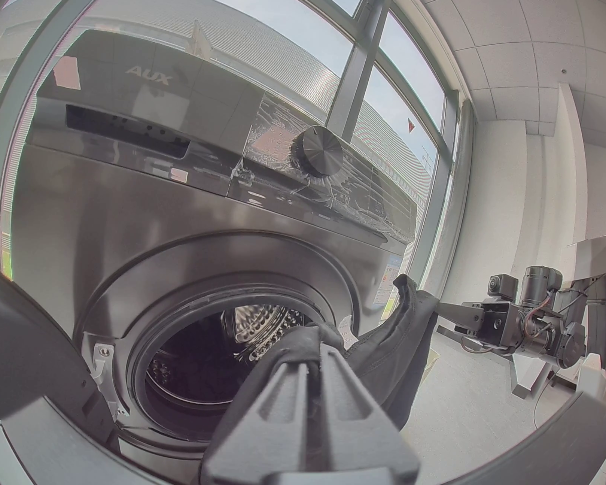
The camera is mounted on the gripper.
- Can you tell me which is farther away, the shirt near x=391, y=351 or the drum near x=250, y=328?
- The drum
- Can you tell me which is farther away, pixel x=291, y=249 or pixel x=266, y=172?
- Pixel x=291, y=249
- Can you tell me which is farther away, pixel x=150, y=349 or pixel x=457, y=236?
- Pixel x=457, y=236
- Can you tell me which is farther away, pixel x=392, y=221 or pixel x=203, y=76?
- Pixel x=392, y=221
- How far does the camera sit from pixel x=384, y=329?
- 6.0 in
